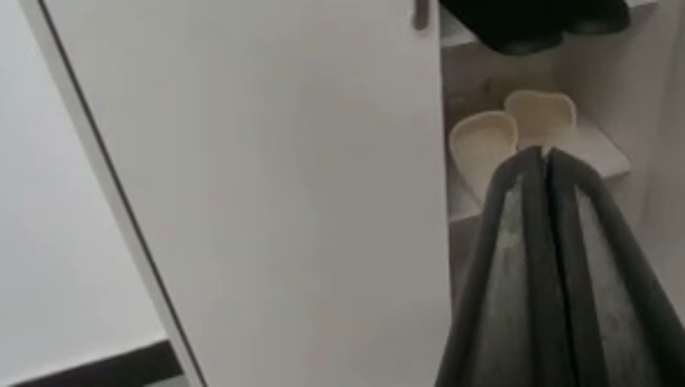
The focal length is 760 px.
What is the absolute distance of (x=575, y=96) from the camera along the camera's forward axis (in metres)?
1.003

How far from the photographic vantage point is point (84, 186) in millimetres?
981

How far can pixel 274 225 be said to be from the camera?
691 millimetres

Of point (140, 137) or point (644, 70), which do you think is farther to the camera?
point (644, 70)

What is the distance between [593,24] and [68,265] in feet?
2.413

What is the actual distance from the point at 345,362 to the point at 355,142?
296 millimetres

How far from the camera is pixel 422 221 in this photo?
74.2cm

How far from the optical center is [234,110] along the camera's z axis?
60.7cm

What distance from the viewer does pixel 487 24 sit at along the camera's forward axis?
0.696 metres

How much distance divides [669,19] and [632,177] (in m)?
0.230

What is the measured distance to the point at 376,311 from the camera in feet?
2.646

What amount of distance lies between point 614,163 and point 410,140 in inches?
13.68

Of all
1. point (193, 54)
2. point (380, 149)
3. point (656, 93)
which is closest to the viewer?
point (193, 54)

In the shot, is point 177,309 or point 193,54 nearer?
point 193,54

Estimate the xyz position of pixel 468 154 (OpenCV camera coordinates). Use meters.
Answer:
(0.152, -0.047, 0.904)

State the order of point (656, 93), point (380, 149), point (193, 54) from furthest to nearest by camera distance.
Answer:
1. point (656, 93)
2. point (380, 149)
3. point (193, 54)

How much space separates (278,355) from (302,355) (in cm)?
2.6

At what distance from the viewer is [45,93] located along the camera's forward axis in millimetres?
898

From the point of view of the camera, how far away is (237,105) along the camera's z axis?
60.4cm

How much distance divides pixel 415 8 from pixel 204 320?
1.163ft

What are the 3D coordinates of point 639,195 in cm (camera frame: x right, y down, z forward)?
(36.8, 0.3, 89.7)

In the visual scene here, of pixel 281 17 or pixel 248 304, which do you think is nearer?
pixel 281 17

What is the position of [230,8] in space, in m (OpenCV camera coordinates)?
(-0.076, -0.130, 0.555)
